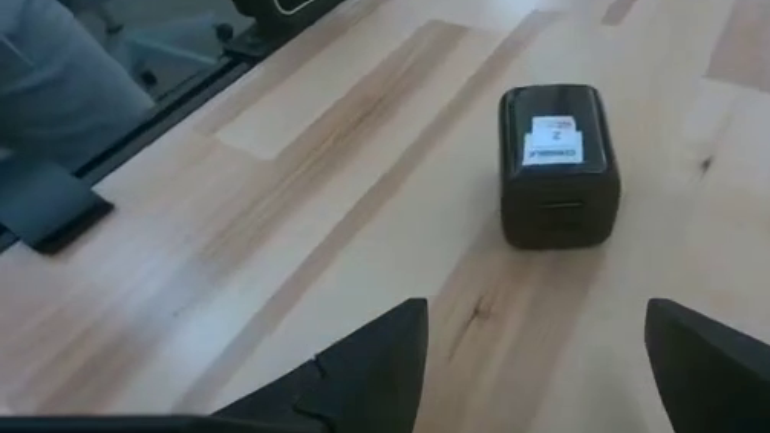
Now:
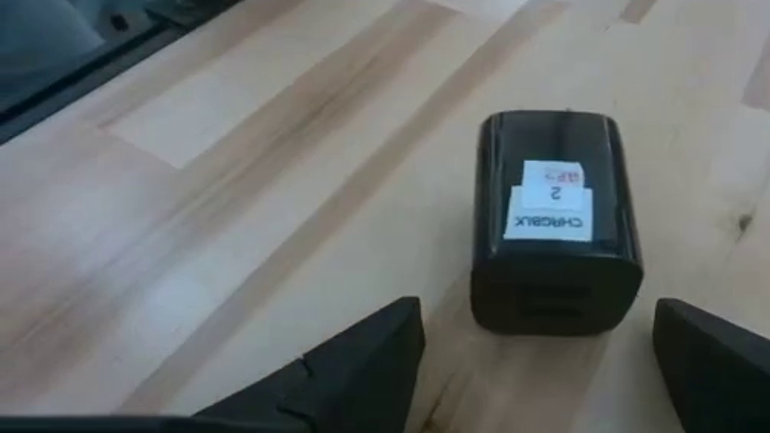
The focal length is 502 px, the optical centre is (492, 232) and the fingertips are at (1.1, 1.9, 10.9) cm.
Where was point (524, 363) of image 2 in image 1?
[543, 270]
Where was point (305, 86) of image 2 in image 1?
[357, 94]
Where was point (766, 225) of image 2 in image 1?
[724, 165]
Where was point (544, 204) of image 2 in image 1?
[548, 143]
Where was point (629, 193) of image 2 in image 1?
[609, 134]
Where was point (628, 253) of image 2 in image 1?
[609, 170]
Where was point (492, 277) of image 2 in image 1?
[514, 198]
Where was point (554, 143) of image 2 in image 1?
[554, 104]
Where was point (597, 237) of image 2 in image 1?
[587, 160]
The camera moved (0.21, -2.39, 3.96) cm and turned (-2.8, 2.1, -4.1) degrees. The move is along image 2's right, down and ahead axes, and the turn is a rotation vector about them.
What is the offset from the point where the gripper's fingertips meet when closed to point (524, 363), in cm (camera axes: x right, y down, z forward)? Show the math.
Match in image 1: (543, 270)
Lens distortion: small
With the camera's turn undone = (543, 270) rotated by (2.8, -2.1, 4.1) degrees = (522, 248)
Parallax in y = 248 - 363 = -115 px
Pixels from centre = 248 - 232 = 16 px
Depth = (focal length * move down - pixels from centre * move ahead) / parallax = (502 * (-2.39) - 16 * 3.96) / (-115) = (-1199.78 - 63.36) / (-115) = -1263.14 / (-115) = 11.0 cm
Right of the camera = (x - centre x) * depth / focal length = (524 - 492) * 11.0 / 502 = 0.7 cm
Down from the camera = (y - centre y) * depth / focal length = (363 - 232) * 11.0 / 502 = 2.9 cm
From the fingertips = (right, down, depth) - fingertips = (0.7, 2.9, 11.0) - (1.1, 1.9, 10.9) = (-0.4, 1.0, 0.1) cm
Is that point where the fingertips would close? yes
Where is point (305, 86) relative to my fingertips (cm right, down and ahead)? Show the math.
Match in image 1: (357, 94)
Lens distortion: small
With the camera's turn undone = (357, 94) rotated by (2.8, -2.1, 4.1) degrees = (346, 55)
Parallax in x = 346 - 305 = 41 px
Pixels from centre = 346 - 492 = -146 px
Depth = (focal length * move right - pixels from centre * move ahead) / parallax = (502 * 0.21 - (-146) * 3.96) / 41 = (105.42 - (-578.16)) / 41 = 683.58 / 41 = 16.7 cm
Right of the camera = (x - centre x) * depth / focal length = (305 - 492) * 16.7 / 502 = -6.2 cm
Down from the camera = (y - centre y) * depth / focal length = (86 - 232) * 16.7 / 502 = -4.9 cm
From the fingertips = (right, down, depth) - fingertips = (-6.2, -4.9, 16.7) - (1.1, 1.9, 10.9) = (-7.3, -6.8, 5.8) cm
Is that point where the fingertips would close? no
